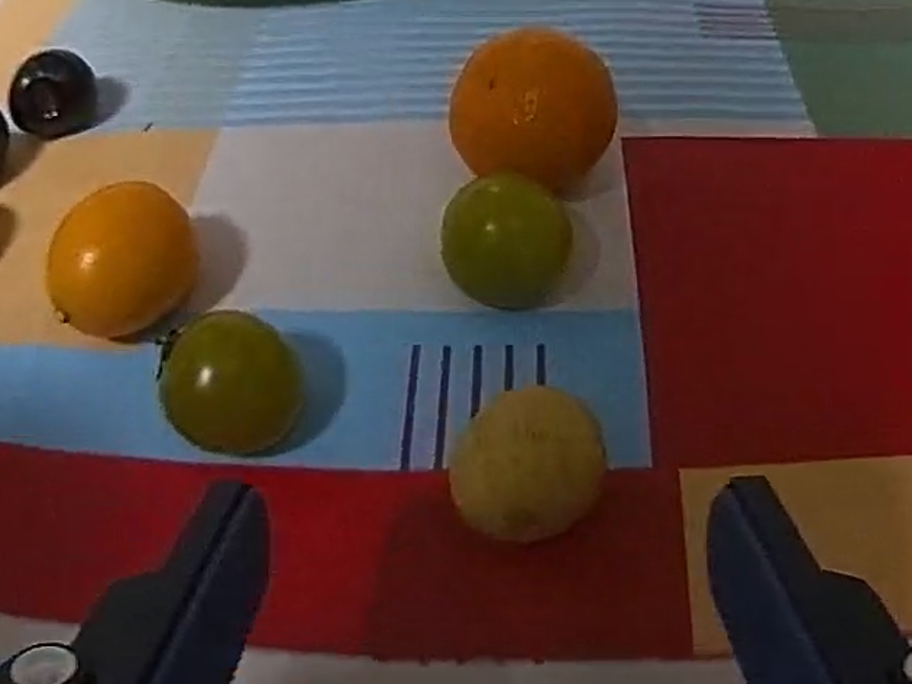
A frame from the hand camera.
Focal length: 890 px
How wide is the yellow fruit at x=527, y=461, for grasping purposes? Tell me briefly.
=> The width across the yellow fruit at x=527, y=461 works out to 27 mm.
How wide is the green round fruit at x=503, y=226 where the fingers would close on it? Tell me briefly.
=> The green round fruit at x=503, y=226 is approximately 28 mm in width.
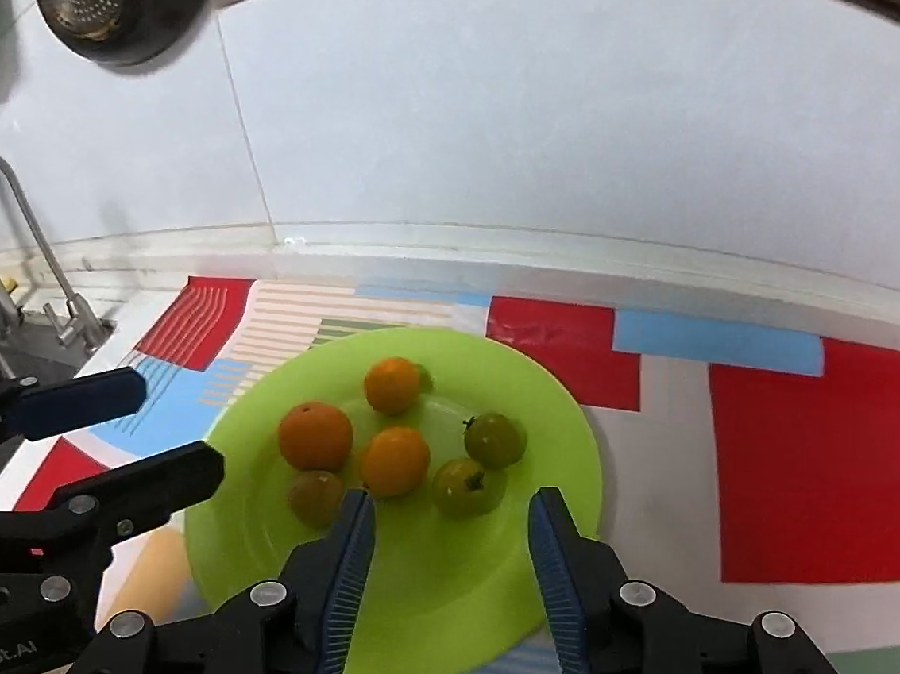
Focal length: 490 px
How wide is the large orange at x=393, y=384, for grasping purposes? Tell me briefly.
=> The width across the large orange at x=393, y=384 works out to 33 mm.
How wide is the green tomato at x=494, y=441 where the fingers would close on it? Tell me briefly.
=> The green tomato at x=494, y=441 is approximately 31 mm in width.
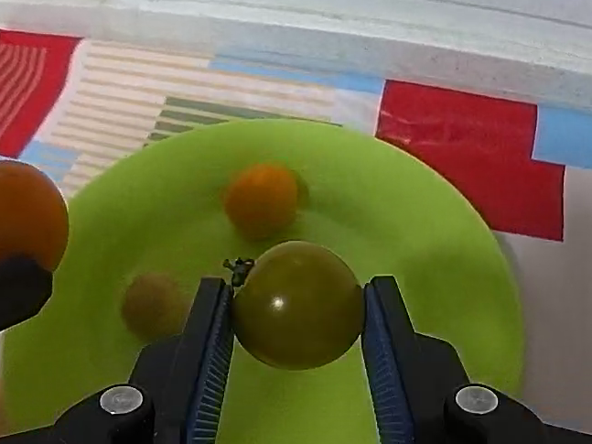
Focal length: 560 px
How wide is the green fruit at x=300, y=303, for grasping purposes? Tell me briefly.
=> The width across the green fruit at x=300, y=303 works out to 26 mm.
